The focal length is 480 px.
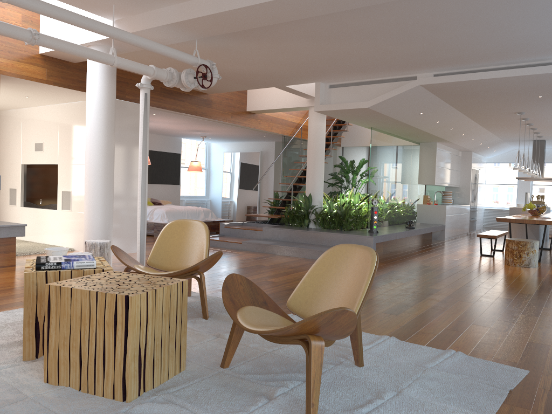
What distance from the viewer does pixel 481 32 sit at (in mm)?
4845

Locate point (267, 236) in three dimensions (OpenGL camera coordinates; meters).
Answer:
(-0.15, -0.53, -8.49)

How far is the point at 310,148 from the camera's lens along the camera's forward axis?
28.6 ft

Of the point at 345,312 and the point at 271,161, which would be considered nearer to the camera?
the point at 345,312

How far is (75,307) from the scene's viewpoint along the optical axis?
238 cm

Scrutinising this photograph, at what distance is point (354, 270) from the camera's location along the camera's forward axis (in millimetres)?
2705

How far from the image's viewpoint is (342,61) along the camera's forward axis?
6113 millimetres

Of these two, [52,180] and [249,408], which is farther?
[52,180]

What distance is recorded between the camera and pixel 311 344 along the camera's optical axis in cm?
219

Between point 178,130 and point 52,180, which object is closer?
point 52,180

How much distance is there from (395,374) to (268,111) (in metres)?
7.34

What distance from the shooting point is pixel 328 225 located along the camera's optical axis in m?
8.61

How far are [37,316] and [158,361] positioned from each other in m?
0.85

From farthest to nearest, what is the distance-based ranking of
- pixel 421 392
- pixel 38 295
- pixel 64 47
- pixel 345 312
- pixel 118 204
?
pixel 118 204, pixel 64 47, pixel 38 295, pixel 421 392, pixel 345 312

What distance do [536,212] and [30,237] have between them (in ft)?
30.2

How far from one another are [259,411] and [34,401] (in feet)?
3.44

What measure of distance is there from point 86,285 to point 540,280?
5753mm

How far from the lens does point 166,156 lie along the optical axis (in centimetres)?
1256

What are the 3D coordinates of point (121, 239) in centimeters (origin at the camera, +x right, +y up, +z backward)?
(-230, -48, -710)

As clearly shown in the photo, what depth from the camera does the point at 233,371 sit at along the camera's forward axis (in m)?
2.69

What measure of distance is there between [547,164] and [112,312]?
15.2 m

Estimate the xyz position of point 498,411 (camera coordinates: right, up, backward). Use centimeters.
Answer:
(109, -100, -234)

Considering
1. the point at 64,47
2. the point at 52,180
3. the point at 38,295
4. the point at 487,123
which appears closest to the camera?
the point at 38,295
